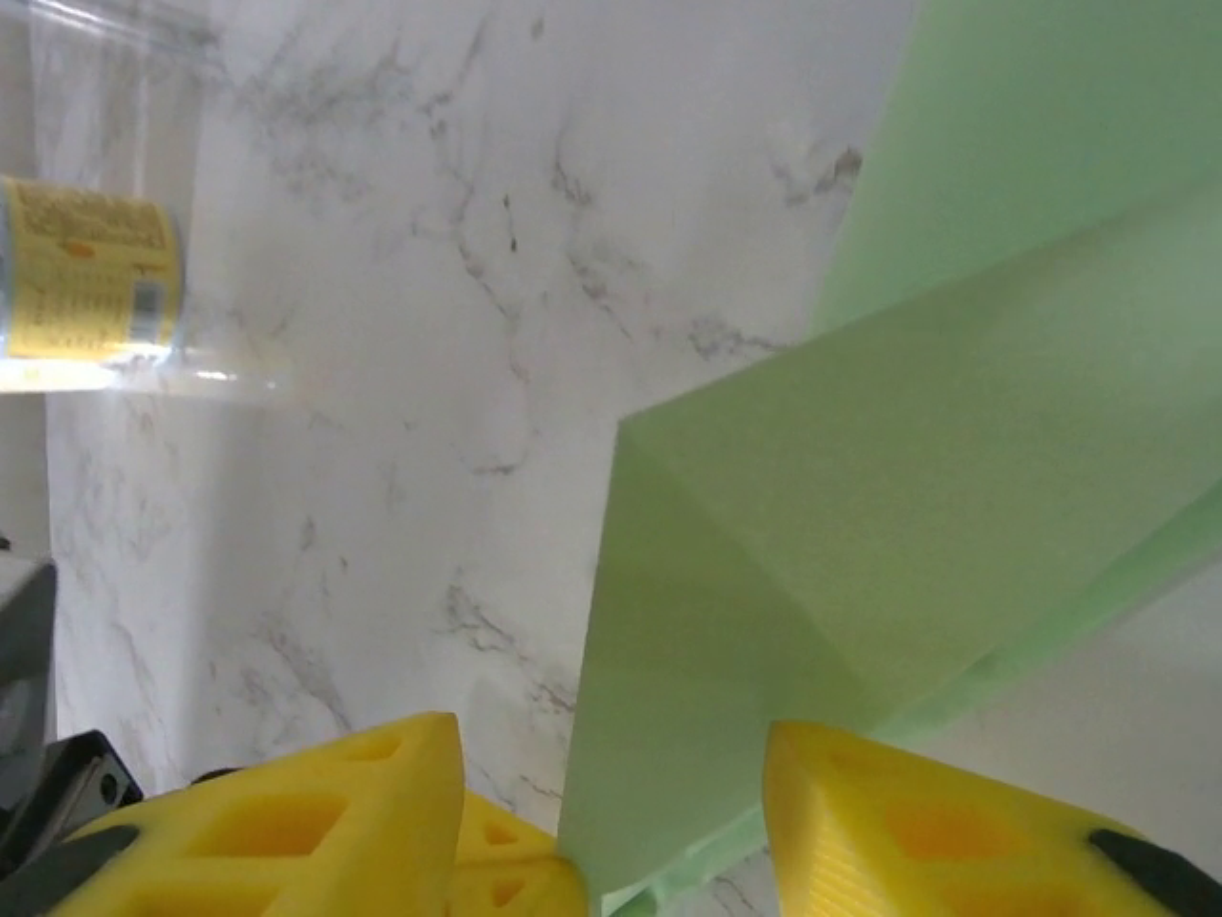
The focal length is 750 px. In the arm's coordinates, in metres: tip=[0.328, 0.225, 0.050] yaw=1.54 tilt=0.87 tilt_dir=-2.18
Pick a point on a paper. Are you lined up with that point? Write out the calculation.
Paper: at (917, 476)
Spot straight below the gripper: (700, 723)
Offset right in the picture ≈ 0.028 m
Offset up in the picture ≈ 0.035 m
Picture right, in the arm's axes = (cos(yaw), sin(yaw)) = (cos(1.54), sin(1.54)) = (0.031, 1.000)
Picture up, in the arm's axes = (-sin(yaw), cos(yaw)) = (-1.000, 0.031)
Move = offset right × picture right + offset up × picture up = 0.028 × (0.031, 1.000) + 0.035 × (-1.000, 0.031) = (-0.034, 0.029) m
Goal = tip + move = (0.328, 0.225) + (-0.034, 0.029) = (0.294, 0.254) m
Distance to move = √((-0.034)² + 0.029²) = 0.045 m
Lined up (within 0.02 m)? 0.045 ≥ 0.02, so no
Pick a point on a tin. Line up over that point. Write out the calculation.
Tin: at (88, 266)
Spot straight below the gripper: (700, 723)
Offset right in the picture ≈ -0.297 m
Offset up in the picture ≈ 0.115 m
Picture right, in the arm's axes = (cos(yaw), sin(yaw)) = (cos(1.54), sin(1.54)) = (0.031, 1.000)
Picture up, in the arm's axes = (-sin(yaw), cos(yaw)) = (-1.000, 0.031)
Move = offset right × picture right + offset up × picture up = -0.297 × (0.031, 1.000) + 0.115 × (-1.000, 0.031) = (-0.124, -0.293) m
Goal = tip + move = (0.328, 0.225) + (-0.124, -0.293) = (0.204, -0.068) m
Distance to move = √((-0.124)² + (-0.293)²) = 0.318 m
Lined up before the move (within 0.02 m)? 0.318 ≥ 0.02, so no
